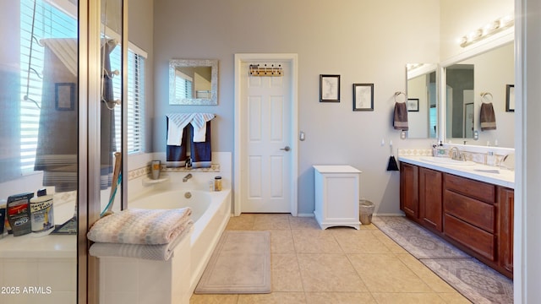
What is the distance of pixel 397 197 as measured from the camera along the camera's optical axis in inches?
122

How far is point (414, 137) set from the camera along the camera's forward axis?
3.07 meters

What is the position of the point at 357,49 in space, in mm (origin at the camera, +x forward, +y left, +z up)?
(3012, -1167, 1371)

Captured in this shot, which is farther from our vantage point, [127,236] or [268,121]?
[268,121]

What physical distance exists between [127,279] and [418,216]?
116 inches

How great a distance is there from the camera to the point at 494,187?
175 cm

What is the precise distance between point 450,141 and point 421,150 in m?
0.33

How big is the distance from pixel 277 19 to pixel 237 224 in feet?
8.90

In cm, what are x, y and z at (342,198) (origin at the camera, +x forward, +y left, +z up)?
(267, -85, -54)

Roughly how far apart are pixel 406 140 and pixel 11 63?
12.1 ft

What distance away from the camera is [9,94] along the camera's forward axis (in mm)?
1011

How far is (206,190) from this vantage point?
116 inches

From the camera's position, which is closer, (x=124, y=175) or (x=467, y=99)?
(x=124, y=175)

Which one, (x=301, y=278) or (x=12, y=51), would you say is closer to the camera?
(x=12, y=51)

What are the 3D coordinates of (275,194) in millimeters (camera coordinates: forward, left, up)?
(3191, -78, -604)

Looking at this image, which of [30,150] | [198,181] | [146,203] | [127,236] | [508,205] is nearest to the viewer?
[127,236]

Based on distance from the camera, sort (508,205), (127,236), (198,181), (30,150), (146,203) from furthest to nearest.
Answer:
1. (198,181)
2. (146,203)
3. (508,205)
4. (30,150)
5. (127,236)

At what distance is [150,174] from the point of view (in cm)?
291

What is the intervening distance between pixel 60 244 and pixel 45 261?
0.08 meters

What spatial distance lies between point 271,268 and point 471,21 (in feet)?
11.4

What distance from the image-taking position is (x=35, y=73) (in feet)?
3.42

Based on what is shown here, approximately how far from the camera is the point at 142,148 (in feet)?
9.31

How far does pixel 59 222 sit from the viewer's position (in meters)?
0.99
